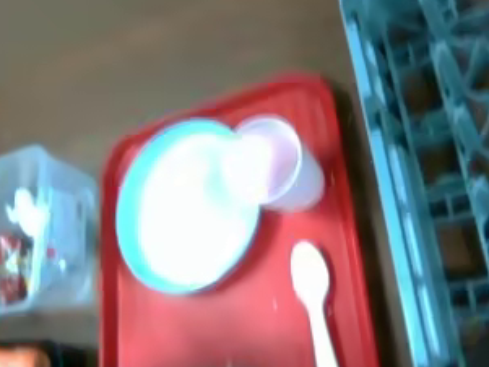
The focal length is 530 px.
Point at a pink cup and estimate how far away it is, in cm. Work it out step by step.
Location: (272, 168)
Endpoints: (265, 207), (287, 122)
Size in the image = √((287 − 265)² + (207 − 122)²) = 88 px
Actual size ≈ 7.2 cm
Distance = focal length × actual size / size in the image = 530 × 7.2 / 88 = 43.4 cm
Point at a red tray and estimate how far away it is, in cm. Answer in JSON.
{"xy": [236, 327], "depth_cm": 50.2}
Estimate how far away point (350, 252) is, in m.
0.461
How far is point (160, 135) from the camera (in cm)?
59.8
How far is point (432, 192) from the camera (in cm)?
42.6
